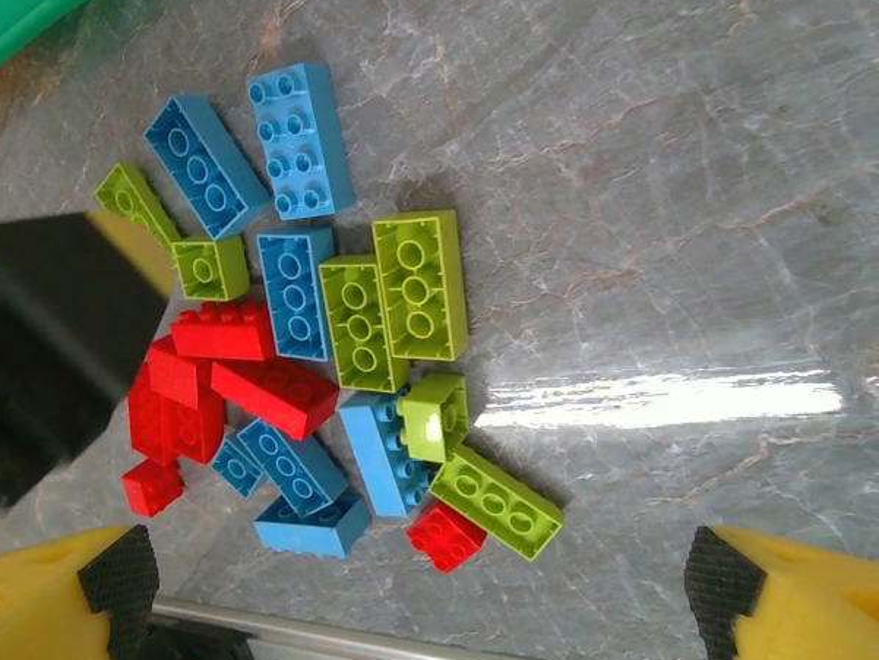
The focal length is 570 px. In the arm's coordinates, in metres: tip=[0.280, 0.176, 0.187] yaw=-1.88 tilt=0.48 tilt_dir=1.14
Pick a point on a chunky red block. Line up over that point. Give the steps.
Chunky red block: at (283, 392)
Spot straight below the gripper: (611, 278)
Error right in the picture ≈ -0.154 m
Error up in the picture ≈ -0.076 m
Picture right, in the arm's axes = (cos(yaw), sin(yaw)) = (cos(-1.88), sin(-1.88)) = (-0.304, -0.953)
Picture up, in the arm's axes = (-sin(yaw), cos(yaw)) = (0.953, -0.304)
Move = error right × picture right + error up × picture up = -0.154 × (-0.304, -0.953) + (-0.076) × (0.953, -0.304) = (-0.026, 0.170) m
New position = tip + move = (0.280, 0.176) + (-0.026, 0.170) = (0.254, 0.346) m
Distance to move = √((-0.026)² + 0.170²) = 0.172 m
Lined up before moving (within 0.02 m)? 0.172 ≥ 0.02, so no
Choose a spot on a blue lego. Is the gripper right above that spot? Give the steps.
Blue lego: at (328, 531)
Spot straight below the gripper: (611, 278)
Error right in the picture ≈ -0.128 m
Error up in the picture ≈ -0.157 m
Picture right, in the arm's axes = (cos(yaw), sin(yaw)) = (cos(-1.88), sin(-1.88)) = (-0.304, -0.953)
Picture up, in the arm's axes = (-sin(yaw), cos(yaw)) = (0.953, -0.304)
Move = error right × picture right + error up × picture up = -0.128 × (-0.304, -0.953) + (-0.157) × (0.953, -0.304) = (-0.111, 0.170) m
New position = tip + move = (0.280, 0.176) + (-0.111, 0.170) = (0.169, 0.346) m
Distance to move = √((-0.111)² + 0.170²) = 0.203 m
Lined up (within 0.02 m)? 0.203 ≥ 0.02, so no
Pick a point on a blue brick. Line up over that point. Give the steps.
Blue brick: at (291, 98)
Spot straight below the gripper: (611, 278)
Error right in the picture ≈ -0.138 m
Error up in the picture ≈ 0.068 m
Picture right, in the arm's axes = (cos(yaw), sin(yaw)) = (cos(-1.88), sin(-1.88)) = (-0.304, -0.953)
Picture up, in the arm's axes = (-sin(yaw), cos(yaw)) = (0.953, -0.304)
Move = error right × picture right + error up × picture up = -0.138 × (-0.304, -0.953) + 0.068 × (0.953, -0.304) = (0.107, 0.111) m
New position = tip + move = (0.280, 0.176) + (0.107, 0.111) = (0.387, 0.287) m
Distance to move = √(0.107² + 0.111²) = 0.154 m
Lined up before moving (within 0.02 m)? 0.154 ≥ 0.02, so no
